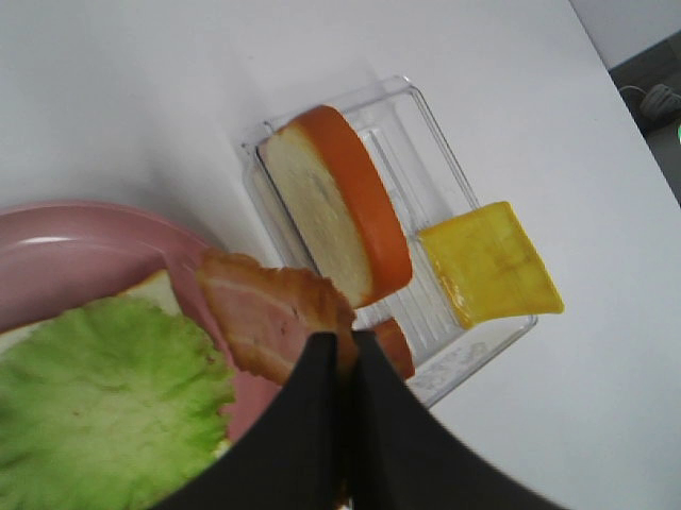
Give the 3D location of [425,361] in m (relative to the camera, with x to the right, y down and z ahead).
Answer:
(0.060, 0.091, 0.366)

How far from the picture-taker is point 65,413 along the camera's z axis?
25.1 centimetres

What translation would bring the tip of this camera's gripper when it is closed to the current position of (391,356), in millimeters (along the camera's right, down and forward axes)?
(34, 49, 217)

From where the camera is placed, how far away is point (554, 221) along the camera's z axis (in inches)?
17.78

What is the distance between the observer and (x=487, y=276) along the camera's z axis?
0.36 metres

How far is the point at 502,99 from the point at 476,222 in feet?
0.53

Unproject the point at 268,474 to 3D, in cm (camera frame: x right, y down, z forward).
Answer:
(-0.9, 3.0, 6.6)

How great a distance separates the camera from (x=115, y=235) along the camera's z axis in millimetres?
290

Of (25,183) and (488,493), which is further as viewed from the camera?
(25,183)

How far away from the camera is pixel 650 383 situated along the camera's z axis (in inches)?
17.93

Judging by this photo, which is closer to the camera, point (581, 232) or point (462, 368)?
point (462, 368)

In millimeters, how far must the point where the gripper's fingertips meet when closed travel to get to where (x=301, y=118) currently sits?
144

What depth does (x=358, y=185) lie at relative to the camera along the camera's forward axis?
0.722 ft

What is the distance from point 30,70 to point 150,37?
0.07m

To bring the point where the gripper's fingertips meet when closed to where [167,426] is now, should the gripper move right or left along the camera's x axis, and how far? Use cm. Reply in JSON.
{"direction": "left", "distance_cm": 8.6}

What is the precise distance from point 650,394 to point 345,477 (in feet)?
1.46

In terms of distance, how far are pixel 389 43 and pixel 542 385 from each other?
0.29 m

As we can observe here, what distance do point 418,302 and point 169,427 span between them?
18.4 cm

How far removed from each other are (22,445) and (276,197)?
171 millimetres

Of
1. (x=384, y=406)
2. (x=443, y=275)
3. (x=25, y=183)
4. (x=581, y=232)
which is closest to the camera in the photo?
(x=384, y=406)

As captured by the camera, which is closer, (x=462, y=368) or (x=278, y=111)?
(x=462, y=368)

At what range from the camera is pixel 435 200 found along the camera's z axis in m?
0.40

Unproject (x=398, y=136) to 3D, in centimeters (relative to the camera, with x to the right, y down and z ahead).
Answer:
(4.6, -7.3, 40.2)

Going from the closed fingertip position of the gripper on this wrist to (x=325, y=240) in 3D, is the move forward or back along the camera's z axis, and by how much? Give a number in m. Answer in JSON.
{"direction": "forward", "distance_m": 0.140}

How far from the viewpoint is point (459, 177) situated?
417 millimetres

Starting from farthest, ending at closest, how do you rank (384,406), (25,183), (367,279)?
(25,183) → (367,279) → (384,406)

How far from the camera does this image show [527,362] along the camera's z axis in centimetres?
40.6
